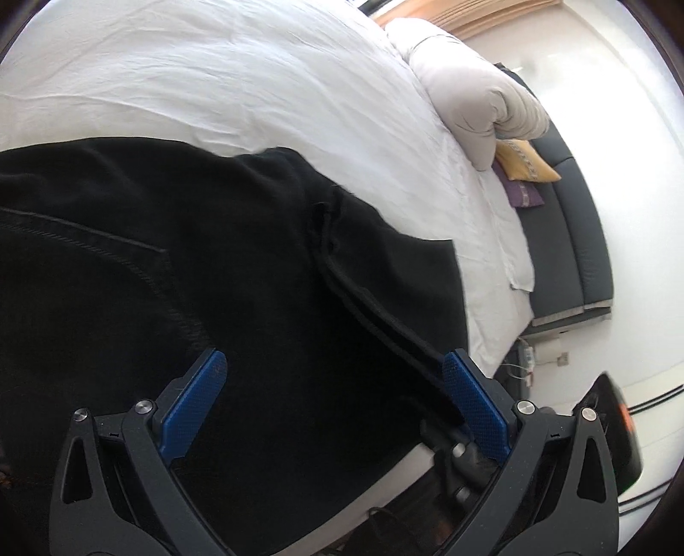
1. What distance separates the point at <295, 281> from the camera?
The depth is 17.8 cm.
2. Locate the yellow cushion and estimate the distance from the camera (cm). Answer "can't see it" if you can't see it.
<526, 161>, 117.0 cm
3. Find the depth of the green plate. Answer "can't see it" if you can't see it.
can't see it
